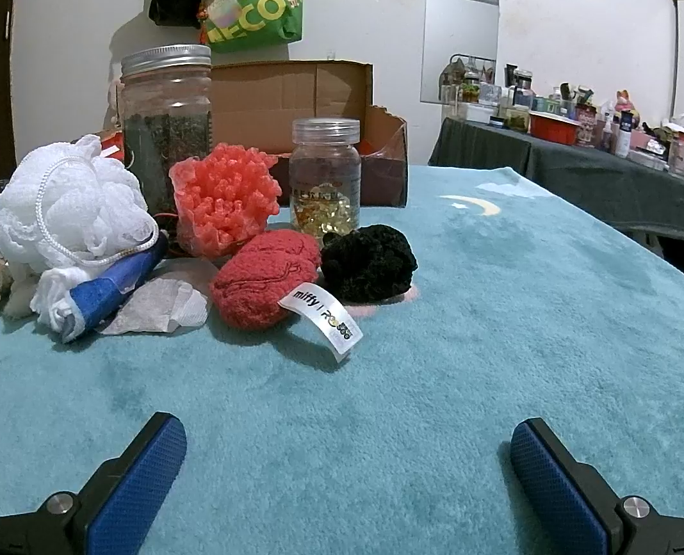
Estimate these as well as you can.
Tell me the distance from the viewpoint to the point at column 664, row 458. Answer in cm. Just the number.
9.0

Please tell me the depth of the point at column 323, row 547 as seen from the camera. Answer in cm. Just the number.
7.7

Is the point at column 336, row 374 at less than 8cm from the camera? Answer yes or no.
No.

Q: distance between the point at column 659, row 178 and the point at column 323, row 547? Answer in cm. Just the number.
119.7

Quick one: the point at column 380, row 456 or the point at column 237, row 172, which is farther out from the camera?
point at column 237, row 172

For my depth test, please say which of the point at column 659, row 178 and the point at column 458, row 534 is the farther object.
point at column 659, row 178

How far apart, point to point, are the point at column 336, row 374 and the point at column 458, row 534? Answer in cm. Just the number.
7.1

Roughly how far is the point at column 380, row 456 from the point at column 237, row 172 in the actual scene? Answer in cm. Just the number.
13.1

